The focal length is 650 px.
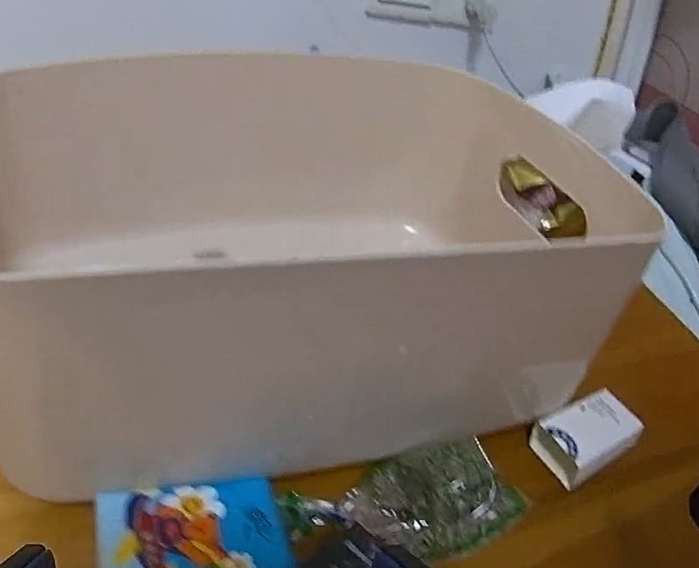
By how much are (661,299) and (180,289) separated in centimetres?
43.0

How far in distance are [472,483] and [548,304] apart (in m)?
0.072

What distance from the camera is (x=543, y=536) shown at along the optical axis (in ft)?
0.849

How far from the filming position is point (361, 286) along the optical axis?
0.186 metres

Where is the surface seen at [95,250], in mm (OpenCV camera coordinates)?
(-143, -22, 352)

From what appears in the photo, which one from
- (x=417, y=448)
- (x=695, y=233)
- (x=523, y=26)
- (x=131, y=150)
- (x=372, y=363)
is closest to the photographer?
(x=372, y=363)

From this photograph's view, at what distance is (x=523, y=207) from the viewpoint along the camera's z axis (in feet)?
1.297

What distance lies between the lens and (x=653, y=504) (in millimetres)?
288

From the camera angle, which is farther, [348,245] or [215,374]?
[348,245]

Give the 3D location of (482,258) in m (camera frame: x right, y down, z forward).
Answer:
(0.041, -0.009, 0.197)

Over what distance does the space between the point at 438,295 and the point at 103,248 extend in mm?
228

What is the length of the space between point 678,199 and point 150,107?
1.641ft

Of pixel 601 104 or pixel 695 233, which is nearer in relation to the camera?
pixel 601 104

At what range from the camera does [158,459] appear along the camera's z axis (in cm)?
21.0

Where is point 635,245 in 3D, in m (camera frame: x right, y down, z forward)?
(0.111, -0.019, 0.234)

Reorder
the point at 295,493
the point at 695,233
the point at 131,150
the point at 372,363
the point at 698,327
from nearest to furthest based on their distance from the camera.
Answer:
the point at 372,363 < the point at 295,493 < the point at 131,150 < the point at 698,327 < the point at 695,233

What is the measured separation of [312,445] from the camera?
23.4cm

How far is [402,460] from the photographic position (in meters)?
0.257

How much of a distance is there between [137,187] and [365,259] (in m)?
0.216

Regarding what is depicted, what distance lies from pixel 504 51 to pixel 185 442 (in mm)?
713

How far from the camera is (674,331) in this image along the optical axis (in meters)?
0.425

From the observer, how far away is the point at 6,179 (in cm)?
30.4

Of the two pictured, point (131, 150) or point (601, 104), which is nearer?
point (131, 150)
